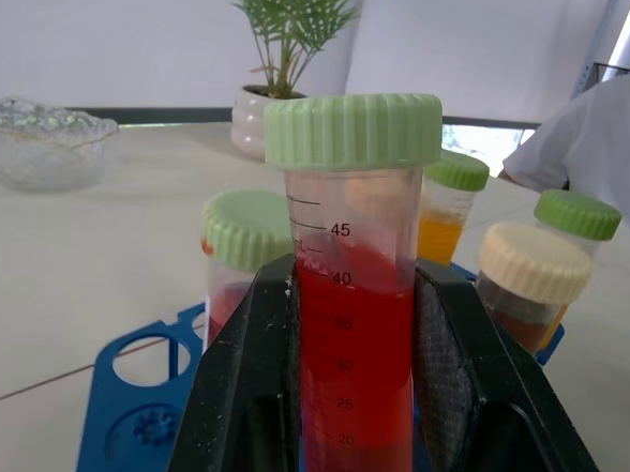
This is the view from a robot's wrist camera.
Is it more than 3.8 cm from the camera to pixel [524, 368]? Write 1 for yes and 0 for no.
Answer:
1
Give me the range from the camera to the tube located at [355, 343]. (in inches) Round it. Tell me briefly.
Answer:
The tube located at [355, 343] has a depth from the camera of 3 in.
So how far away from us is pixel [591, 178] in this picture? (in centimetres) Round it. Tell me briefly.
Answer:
The distance from the camera to pixel [591, 178] is 84 cm.
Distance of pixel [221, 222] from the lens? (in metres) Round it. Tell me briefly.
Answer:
In camera coordinates, pixel [221, 222] has a depth of 0.12 m.
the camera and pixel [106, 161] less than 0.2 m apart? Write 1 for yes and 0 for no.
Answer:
0
